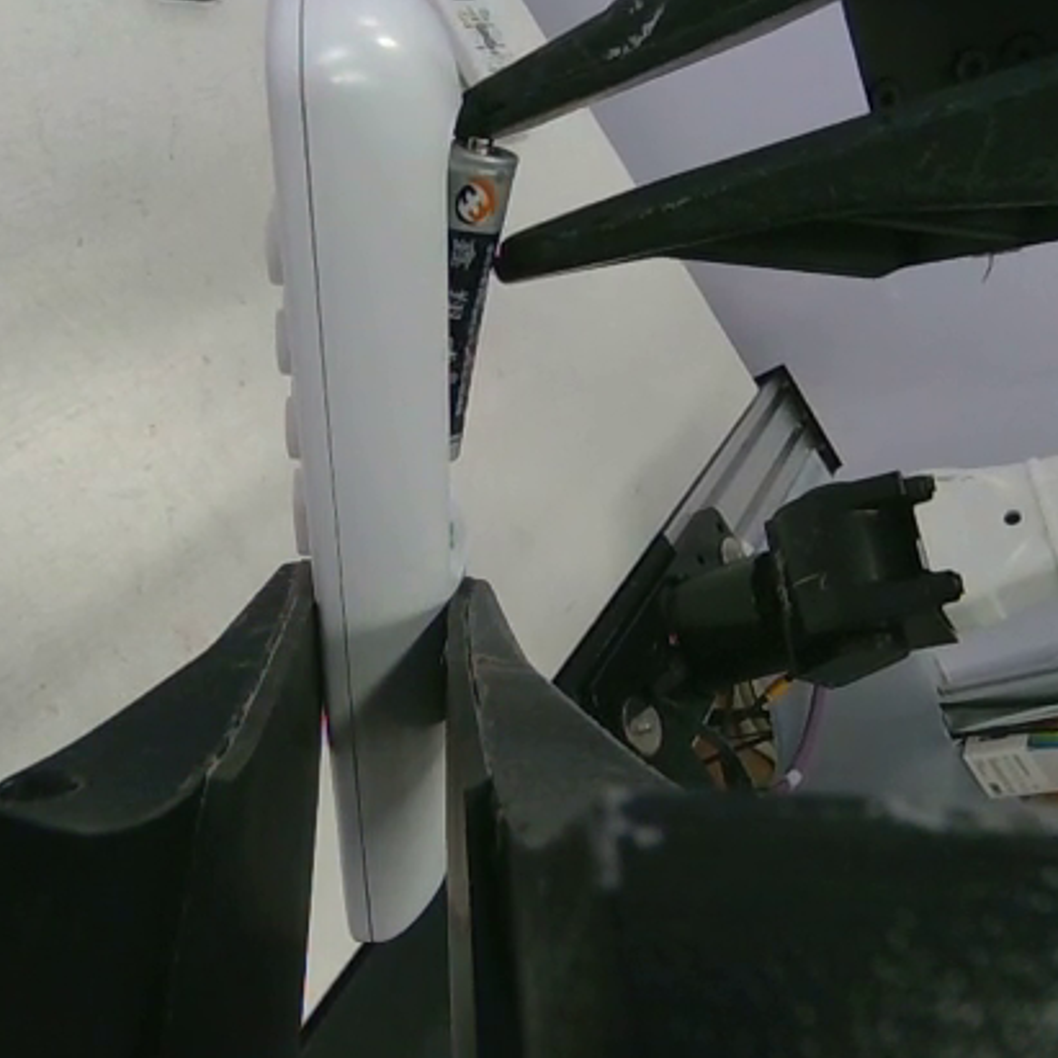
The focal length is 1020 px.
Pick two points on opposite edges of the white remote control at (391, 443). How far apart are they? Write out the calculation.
True span ≈ 1.8 cm
Edges: (288, 446), (447, 442)
Span in the image = sqrt((447 - 288)^2 + (446 - 442)^2) = 159 px
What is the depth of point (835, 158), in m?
0.115
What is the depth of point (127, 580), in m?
0.345
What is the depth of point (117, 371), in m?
0.371
